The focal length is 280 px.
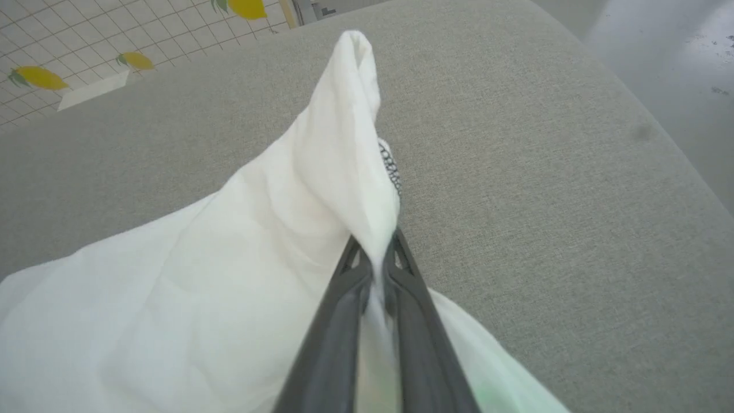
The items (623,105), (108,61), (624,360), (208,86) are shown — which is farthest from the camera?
(108,61)

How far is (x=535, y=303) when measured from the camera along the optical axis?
0.158 meters

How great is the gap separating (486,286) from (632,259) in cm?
9.0

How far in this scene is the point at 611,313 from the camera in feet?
0.492

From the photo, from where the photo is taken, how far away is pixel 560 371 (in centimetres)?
14.2

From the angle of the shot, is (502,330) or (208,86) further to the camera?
(208,86)

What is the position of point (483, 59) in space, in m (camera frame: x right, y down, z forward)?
(0.109, -0.138, 0.260)

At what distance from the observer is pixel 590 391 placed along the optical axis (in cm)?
13.6

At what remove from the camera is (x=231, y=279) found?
167mm

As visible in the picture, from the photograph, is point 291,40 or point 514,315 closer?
point 514,315

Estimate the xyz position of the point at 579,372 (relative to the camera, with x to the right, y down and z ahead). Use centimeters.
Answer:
(10.9, 8.6, 14.1)

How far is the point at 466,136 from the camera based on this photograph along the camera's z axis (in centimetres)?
21.8

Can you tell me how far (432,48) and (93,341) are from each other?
347 millimetres

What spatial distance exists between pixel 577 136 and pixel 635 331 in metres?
0.138

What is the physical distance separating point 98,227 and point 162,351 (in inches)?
4.89

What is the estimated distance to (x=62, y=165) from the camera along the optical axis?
0.253 meters

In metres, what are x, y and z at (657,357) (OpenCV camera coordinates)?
(0.151, 0.079, 0.139)

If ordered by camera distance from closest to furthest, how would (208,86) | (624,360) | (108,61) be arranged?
(624,360) → (208,86) → (108,61)

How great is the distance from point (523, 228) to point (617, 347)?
7.7cm

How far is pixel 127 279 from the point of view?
0.176m

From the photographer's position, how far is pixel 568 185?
19.3cm

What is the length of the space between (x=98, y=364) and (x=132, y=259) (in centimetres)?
6.3

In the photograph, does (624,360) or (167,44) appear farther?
(167,44)
